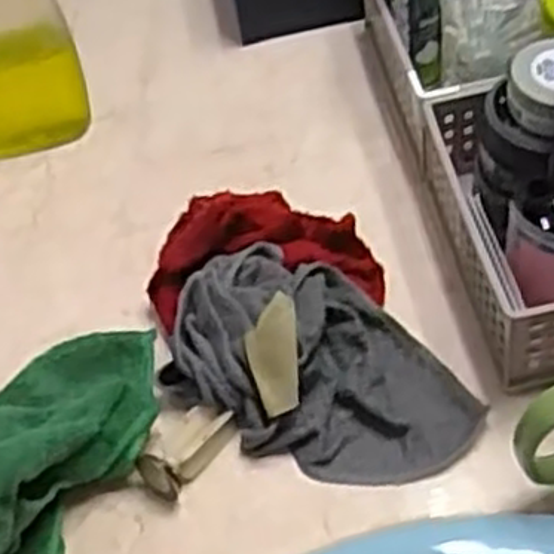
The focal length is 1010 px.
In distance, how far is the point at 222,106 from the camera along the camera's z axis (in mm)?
729

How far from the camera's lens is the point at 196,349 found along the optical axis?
0.54 meters

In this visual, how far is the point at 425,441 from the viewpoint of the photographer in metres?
0.53

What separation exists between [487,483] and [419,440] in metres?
0.04

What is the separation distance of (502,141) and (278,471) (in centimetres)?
21.6

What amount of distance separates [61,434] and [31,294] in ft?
0.56

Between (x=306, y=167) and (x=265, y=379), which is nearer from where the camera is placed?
(x=265, y=379)

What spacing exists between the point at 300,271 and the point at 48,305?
175 mm

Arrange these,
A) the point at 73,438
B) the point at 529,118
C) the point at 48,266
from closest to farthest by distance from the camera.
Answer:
the point at 73,438 → the point at 529,118 → the point at 48,266

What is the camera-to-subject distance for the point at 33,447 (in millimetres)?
467

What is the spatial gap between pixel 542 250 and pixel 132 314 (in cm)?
25.0

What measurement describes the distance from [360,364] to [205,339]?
8.4 centimetres

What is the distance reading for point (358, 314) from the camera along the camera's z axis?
56.2cm

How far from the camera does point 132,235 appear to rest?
0.66 metres

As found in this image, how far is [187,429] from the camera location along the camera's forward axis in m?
0.53

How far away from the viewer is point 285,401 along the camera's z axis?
20.39 inches

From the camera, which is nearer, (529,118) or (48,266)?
(529,118)

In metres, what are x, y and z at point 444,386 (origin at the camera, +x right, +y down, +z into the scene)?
(0.092, 0.060, 0.551)

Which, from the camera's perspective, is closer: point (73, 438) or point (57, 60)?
point (73, 438)

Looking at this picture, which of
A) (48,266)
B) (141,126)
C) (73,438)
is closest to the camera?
(73,438)

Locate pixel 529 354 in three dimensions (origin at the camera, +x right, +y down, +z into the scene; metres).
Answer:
(0.132, 0.040, 0.524)

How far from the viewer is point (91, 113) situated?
2.384 feet

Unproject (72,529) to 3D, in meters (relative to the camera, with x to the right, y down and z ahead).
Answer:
(-0.107, 0.132, 0.523)
